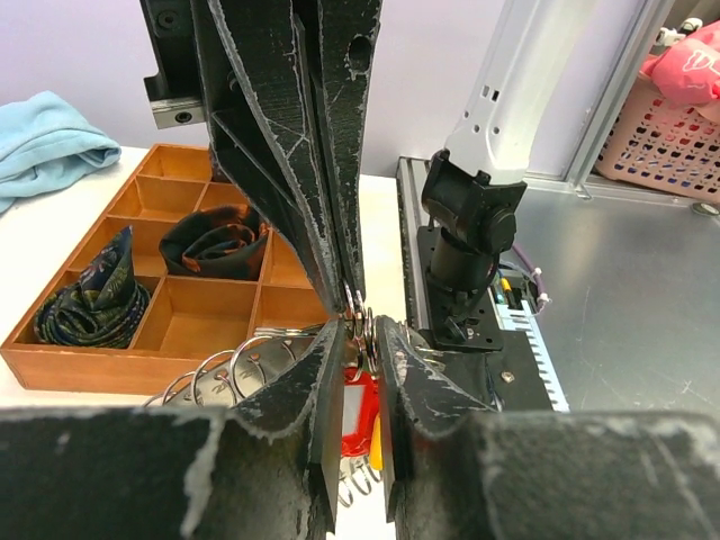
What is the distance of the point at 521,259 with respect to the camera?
54.9 cm

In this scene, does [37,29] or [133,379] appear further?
[37,29]

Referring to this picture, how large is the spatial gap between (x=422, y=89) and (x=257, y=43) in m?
0.601

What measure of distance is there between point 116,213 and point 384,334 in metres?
0.434

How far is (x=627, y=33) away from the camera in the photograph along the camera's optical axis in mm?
602

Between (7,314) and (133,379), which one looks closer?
(133,379)

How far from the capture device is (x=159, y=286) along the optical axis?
14.63 inches

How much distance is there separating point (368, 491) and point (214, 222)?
0.273 metres

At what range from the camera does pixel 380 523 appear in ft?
0.974

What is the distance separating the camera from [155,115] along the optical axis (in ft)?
0.505

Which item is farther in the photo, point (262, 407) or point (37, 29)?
point (37, 29)

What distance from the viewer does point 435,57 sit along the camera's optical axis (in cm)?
62.9

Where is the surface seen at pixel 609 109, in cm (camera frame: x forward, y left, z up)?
(66.1, -36.8, 24.2)

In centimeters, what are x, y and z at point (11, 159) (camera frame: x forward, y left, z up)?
(49.3, 40.3, 12.5)

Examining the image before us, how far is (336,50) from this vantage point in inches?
4.53

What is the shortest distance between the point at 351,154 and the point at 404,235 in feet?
1.460

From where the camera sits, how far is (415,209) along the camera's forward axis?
1.993 ft
